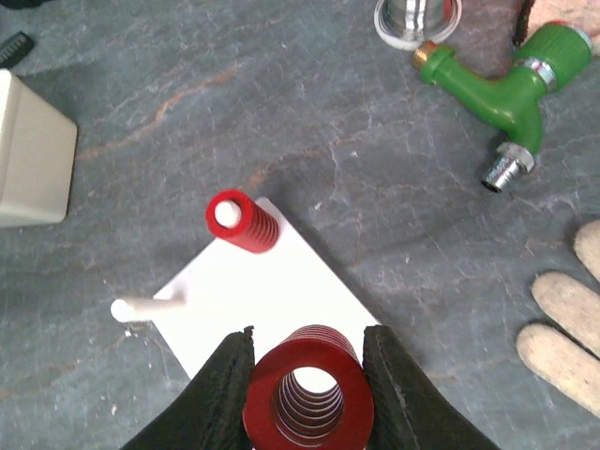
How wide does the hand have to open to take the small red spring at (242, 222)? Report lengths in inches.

1.1in wide.

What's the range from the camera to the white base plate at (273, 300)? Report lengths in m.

Looks like 0.244m.

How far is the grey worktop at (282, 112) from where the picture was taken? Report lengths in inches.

Maybe 11.4in.

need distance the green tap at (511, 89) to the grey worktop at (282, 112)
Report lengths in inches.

They're about 6.3in apart.

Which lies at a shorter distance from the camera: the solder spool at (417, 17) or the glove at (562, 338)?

Looks like the glove.

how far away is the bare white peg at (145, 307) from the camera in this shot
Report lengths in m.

That's 0.220m.

